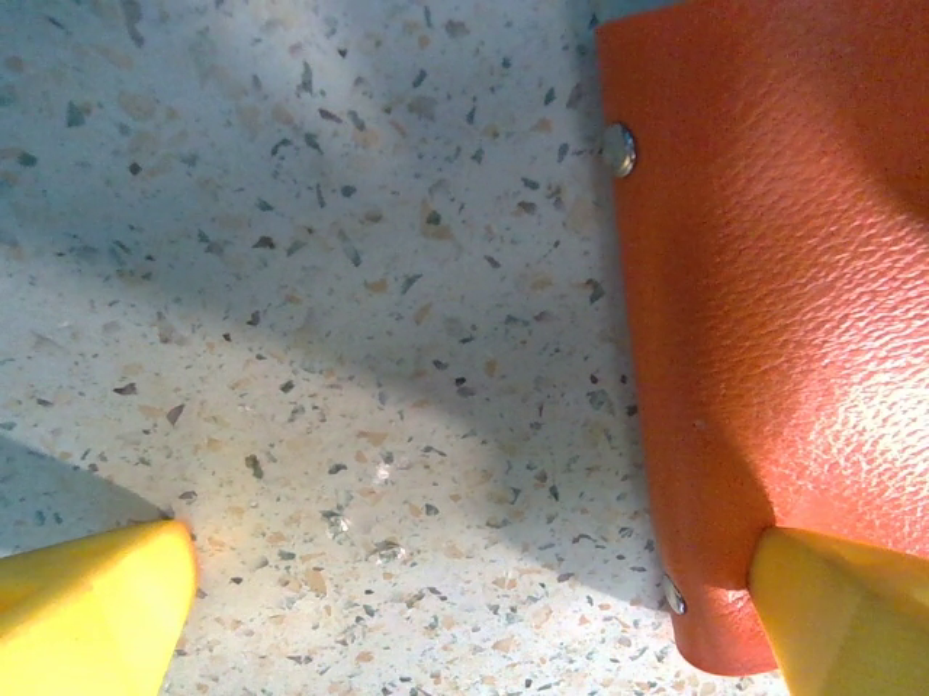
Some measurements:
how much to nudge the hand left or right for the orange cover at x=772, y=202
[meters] 0.035 meters to the right
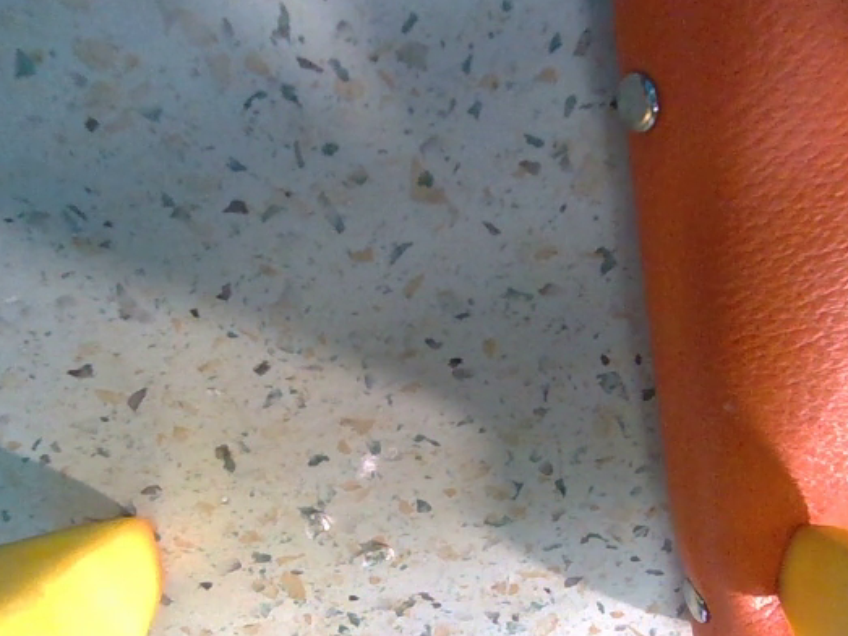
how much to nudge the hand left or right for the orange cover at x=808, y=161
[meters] 0.035 meters to the right
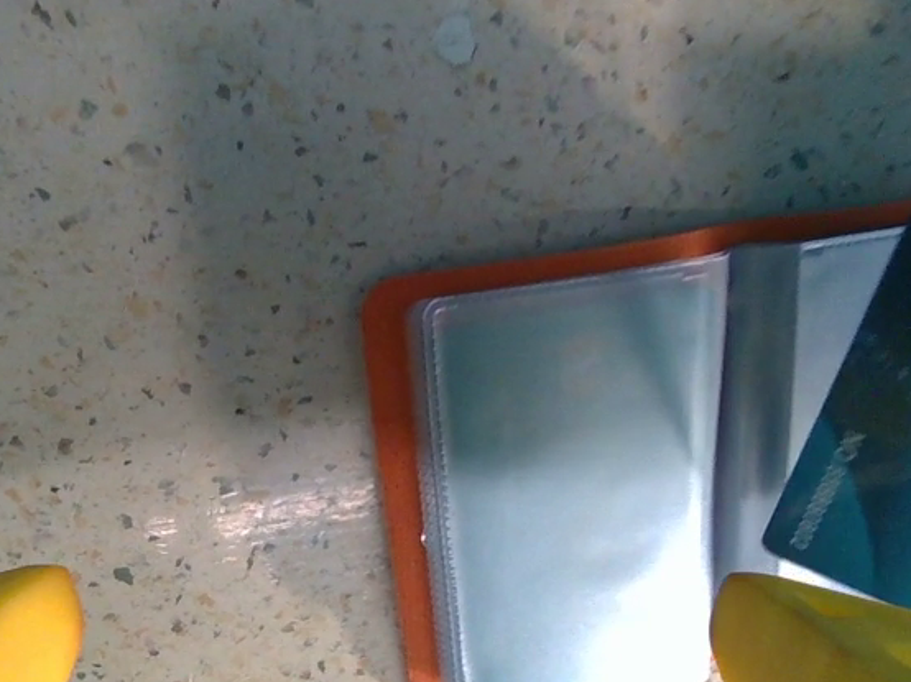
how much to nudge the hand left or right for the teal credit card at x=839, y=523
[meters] 0.078 meters to the right
